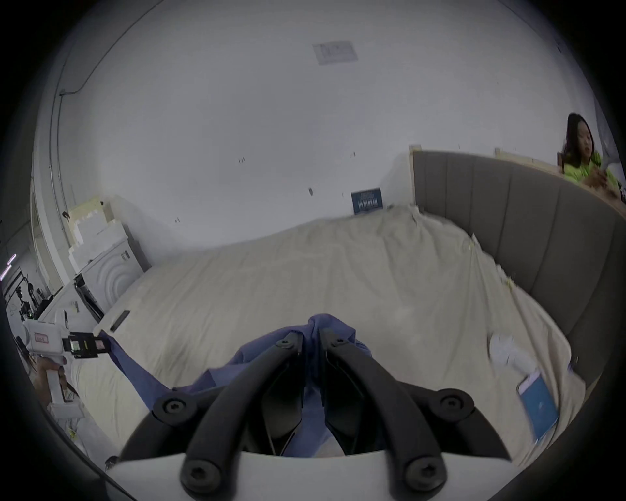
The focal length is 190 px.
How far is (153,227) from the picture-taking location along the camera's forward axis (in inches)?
44.41

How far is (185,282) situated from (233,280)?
1.059 ft

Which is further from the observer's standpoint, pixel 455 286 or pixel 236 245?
pixel 236 245

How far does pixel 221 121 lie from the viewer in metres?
0.813

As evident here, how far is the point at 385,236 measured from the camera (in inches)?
26.76

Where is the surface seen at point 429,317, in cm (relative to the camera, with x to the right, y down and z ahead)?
(25.4, 14.5, 33.7)

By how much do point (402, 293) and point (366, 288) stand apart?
0.313 feet

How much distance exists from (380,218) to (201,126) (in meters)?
1.161

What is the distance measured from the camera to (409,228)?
0.675m

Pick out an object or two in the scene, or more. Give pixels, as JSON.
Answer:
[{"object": "grey headboard", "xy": [508, 218]}, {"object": "blue booklet", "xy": [539, 408]}]

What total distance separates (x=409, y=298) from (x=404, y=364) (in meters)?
0.168

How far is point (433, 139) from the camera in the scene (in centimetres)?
82.9

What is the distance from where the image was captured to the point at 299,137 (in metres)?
0.881

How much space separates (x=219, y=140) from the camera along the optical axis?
0.868 metres

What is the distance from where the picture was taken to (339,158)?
36.67 inches

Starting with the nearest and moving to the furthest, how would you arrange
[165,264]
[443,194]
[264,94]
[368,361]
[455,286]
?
[368,361], [455,286], [443,194], [264,94], [165,264]

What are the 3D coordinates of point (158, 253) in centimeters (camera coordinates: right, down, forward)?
(-133.4, 1.9, 124.0)

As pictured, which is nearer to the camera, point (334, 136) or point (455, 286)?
point (455, 286)
